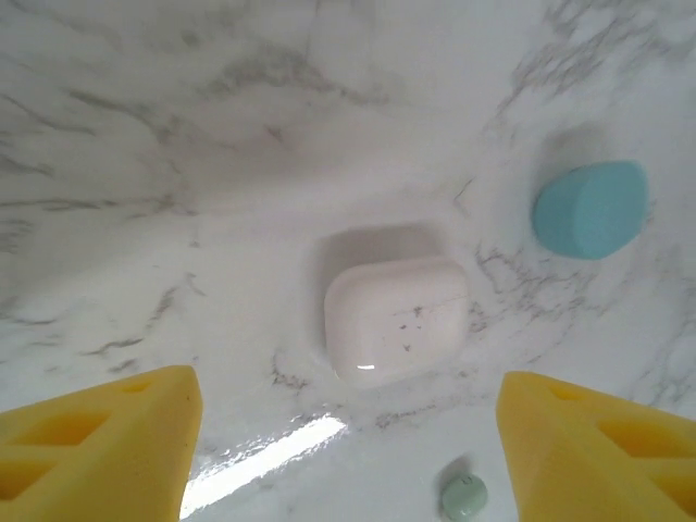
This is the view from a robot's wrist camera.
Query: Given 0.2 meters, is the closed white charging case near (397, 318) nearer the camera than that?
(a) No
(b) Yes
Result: (b) Yes
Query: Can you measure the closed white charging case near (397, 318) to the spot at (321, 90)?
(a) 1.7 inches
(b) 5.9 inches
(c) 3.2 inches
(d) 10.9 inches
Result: (c) 3.2 inches
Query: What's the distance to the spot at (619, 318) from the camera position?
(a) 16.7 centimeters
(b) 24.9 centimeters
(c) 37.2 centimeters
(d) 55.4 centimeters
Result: (b) 24.9 centimeters
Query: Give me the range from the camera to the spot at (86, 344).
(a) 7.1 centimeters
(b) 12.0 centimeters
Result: (b) 12.0 centimeters
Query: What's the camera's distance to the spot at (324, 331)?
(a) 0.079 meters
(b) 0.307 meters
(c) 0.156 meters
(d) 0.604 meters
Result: (c) 0.156 meters
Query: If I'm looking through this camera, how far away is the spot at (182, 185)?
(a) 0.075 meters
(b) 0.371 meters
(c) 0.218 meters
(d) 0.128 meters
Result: (d) 0.128 meters
